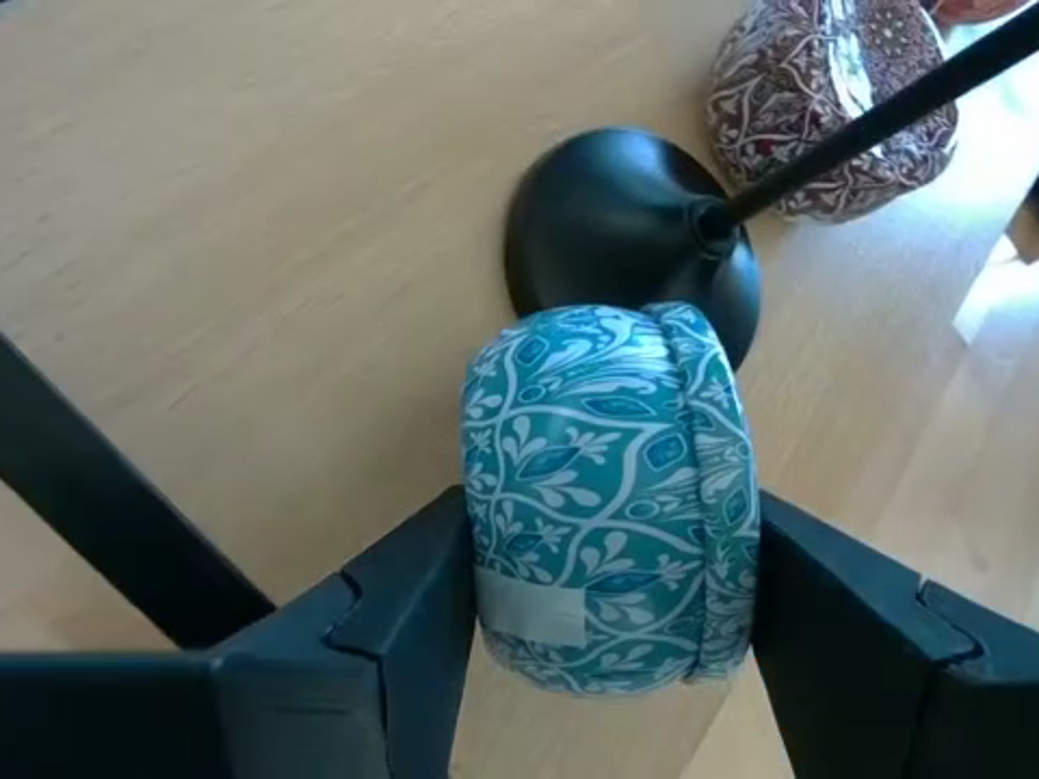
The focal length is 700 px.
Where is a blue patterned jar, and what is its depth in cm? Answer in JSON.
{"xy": [609, 466], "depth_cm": 8.8}
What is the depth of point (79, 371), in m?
0.112
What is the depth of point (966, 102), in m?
0.253
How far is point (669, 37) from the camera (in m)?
0.187
